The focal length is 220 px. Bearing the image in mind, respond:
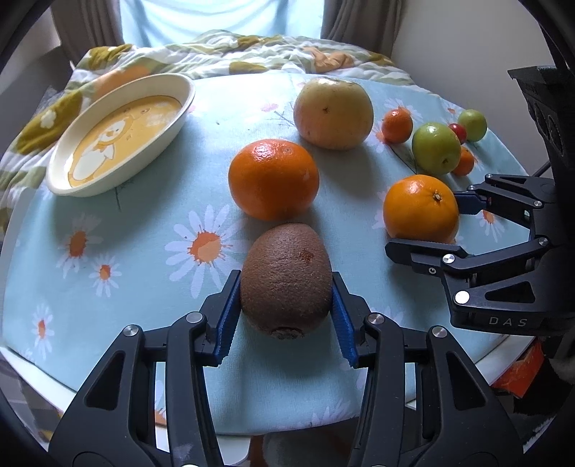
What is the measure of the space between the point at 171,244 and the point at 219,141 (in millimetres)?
107

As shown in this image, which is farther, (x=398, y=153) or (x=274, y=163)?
(x=398, y=153)

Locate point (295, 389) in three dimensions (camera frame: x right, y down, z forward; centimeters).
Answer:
(0.6, 9.7, 9.9)

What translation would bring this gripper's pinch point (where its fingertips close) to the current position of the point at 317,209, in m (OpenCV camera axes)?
(0.024, -0.043, 0.032)

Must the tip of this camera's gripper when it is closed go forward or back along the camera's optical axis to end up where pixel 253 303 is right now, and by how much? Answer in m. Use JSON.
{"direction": "back", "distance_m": 0.033}

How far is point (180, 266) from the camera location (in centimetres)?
13.4

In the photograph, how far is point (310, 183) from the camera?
131mm

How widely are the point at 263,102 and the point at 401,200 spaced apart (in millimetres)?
190

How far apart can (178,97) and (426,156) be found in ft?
0.903

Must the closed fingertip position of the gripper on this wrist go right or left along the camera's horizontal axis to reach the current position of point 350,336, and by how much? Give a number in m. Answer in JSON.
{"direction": "right", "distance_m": 0.024}

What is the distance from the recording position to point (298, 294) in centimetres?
9.3

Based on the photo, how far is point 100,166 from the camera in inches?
6.55

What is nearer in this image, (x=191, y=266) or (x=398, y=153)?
(x=191, y=266)

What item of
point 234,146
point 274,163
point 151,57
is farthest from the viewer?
point 151,57

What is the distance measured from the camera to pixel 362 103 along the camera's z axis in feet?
0.511

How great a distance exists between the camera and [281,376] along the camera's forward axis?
10.3 cm

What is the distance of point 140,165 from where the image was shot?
151mm

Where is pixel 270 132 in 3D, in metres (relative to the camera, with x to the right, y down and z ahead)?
(-0.015, -0.084, 0.203)

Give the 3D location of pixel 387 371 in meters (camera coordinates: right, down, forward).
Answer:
(0.030, 0.046, 0.049)

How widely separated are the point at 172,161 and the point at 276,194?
119mm

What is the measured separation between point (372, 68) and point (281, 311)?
1.002 metres

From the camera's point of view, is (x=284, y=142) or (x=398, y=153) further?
(x=398, y=153)

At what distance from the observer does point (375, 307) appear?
127 millimetres

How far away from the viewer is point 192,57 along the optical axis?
642 mm

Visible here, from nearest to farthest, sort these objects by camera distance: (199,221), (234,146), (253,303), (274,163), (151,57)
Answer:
(253,303) < (274,163) < (199,221) < (234,146) < (151,57)

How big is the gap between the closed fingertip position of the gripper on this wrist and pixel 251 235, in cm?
3.8
